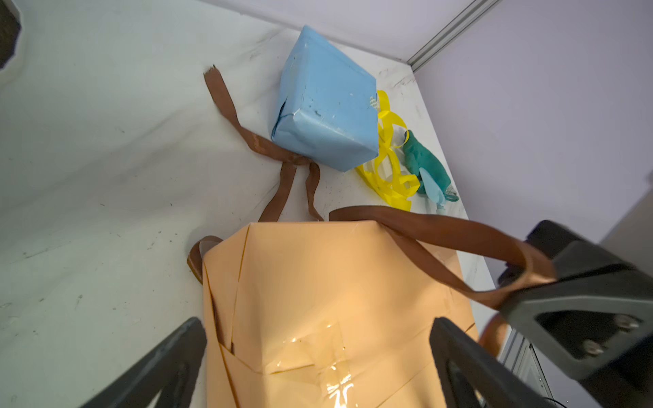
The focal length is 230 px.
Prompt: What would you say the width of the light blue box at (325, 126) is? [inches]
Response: 5.6 in

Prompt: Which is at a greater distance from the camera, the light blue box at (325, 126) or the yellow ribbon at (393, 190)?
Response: the yellow ribbon

